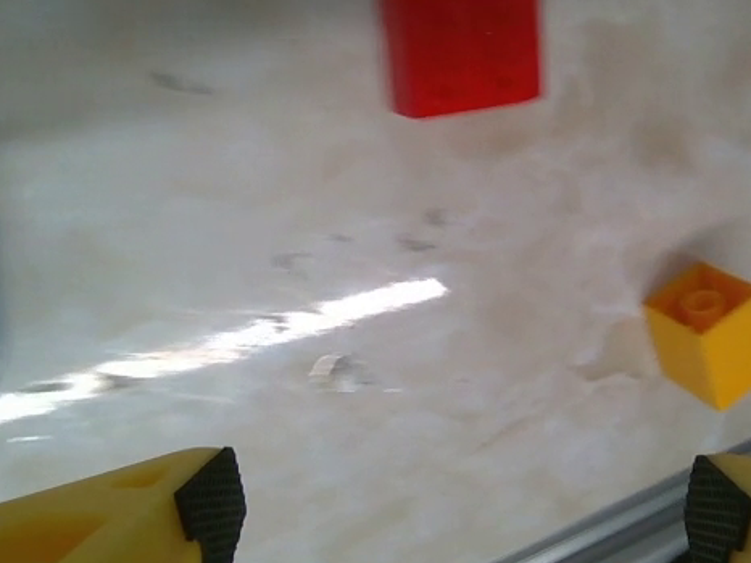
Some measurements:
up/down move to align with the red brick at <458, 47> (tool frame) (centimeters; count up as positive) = 5
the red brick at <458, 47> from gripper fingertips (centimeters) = 11
